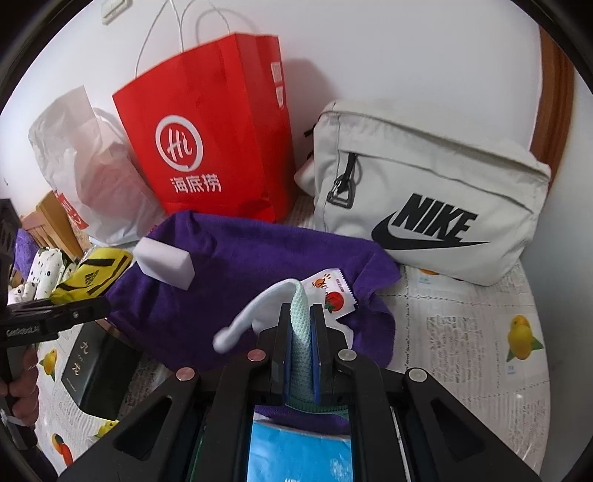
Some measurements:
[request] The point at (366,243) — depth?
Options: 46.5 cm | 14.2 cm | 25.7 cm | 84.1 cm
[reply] 25.7 cm
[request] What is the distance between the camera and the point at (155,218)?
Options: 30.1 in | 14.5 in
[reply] 14.5 in
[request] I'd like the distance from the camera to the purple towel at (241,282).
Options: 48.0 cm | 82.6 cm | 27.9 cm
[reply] 27.9 cm
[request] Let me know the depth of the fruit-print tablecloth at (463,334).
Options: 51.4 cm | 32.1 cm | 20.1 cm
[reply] 20.1 cm
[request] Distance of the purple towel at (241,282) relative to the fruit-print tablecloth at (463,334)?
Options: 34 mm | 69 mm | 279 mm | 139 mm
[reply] 279 mm
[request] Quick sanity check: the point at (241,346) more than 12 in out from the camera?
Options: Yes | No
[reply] No
